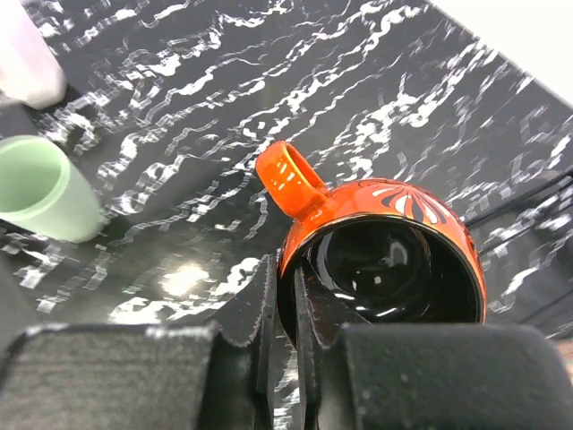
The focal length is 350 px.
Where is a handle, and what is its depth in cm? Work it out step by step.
Location: (288, 179)
Endpoints: (265, 149), (313, 209)
Span in pixels = sqrt((313 - 265)**2 + (209 - 149)**2) = 77 px
Real span ~ 2.7 cm
Depth = focal length * real span / span in pixels = 350 * 2.7 / 77 = 12.3 cm
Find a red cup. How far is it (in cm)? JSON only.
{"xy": [380, 260], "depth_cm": 15.8}
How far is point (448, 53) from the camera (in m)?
0.533
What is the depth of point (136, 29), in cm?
51.4
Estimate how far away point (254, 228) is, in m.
0.408
